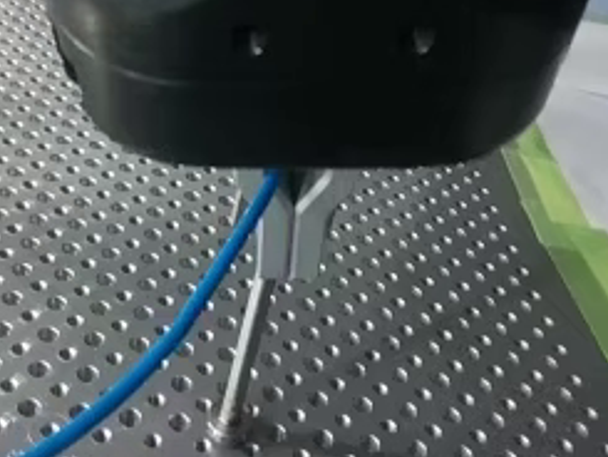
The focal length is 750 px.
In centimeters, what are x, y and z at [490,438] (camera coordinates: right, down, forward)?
(8.0, 9.1, 33.8)

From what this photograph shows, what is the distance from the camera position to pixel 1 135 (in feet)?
1.43

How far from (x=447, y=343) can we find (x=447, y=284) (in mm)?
47

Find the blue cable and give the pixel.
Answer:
[172,341]

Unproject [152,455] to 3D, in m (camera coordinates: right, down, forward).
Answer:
(-0.059, 0.088, 0.289)

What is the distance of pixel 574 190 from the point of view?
540mm

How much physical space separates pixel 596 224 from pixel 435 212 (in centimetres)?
11.2

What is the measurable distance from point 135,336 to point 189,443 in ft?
0.20

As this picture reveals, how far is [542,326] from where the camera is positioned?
1.338 feet

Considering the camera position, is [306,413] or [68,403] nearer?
[68,403]

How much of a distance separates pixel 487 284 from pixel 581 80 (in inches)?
14.88

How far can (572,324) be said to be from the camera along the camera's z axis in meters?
0.42

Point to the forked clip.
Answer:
(294, 227)

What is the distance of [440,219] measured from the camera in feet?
1.54

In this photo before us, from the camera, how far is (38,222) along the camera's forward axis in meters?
0.39

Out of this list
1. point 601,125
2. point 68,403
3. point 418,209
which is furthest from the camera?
point 601,125

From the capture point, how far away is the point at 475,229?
1.536 feet

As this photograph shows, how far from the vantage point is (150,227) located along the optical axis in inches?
15.69

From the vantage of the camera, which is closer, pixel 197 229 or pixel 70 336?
pixel 70 336
